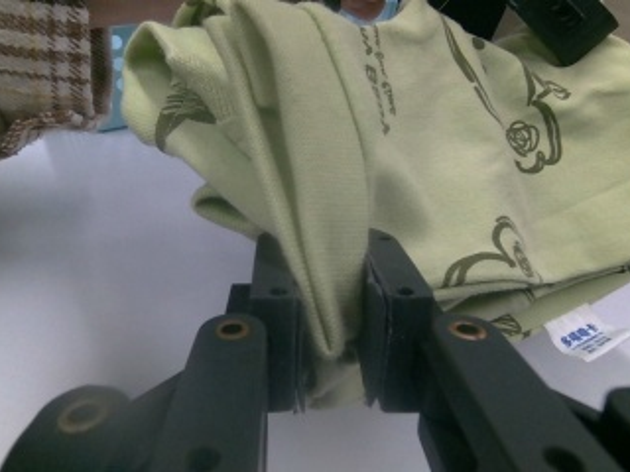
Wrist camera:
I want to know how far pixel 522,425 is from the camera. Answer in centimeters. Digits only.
5.2
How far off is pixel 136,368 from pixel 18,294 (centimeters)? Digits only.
8.7
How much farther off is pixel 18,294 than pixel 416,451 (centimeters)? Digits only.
3.5
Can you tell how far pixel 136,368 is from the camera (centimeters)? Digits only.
20.3
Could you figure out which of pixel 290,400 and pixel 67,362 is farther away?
pixel 67,362
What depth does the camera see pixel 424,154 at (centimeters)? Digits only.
15.7
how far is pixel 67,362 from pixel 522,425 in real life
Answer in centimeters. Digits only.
21.3
